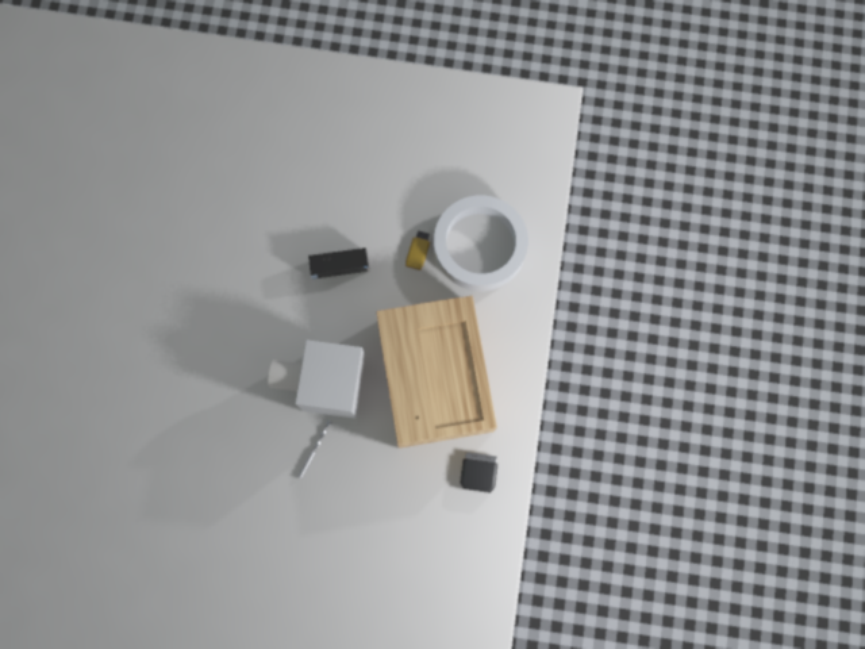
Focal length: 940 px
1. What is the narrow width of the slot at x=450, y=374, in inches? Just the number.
2
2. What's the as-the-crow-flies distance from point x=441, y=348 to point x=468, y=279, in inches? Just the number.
3
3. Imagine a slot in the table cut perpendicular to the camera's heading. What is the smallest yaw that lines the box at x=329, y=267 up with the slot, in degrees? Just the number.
8
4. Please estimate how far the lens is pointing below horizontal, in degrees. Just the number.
77
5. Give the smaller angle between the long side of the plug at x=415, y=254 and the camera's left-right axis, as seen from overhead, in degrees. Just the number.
74
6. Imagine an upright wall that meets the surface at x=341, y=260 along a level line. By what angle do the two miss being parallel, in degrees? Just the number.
90
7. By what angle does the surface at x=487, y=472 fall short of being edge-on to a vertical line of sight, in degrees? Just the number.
89
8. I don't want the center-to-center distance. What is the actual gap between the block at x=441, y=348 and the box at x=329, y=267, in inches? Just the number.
2
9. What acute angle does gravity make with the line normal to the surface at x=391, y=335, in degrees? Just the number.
0
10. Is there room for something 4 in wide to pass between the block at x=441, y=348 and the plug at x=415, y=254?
No
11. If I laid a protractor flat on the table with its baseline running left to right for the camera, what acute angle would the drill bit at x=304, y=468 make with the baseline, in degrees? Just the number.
63
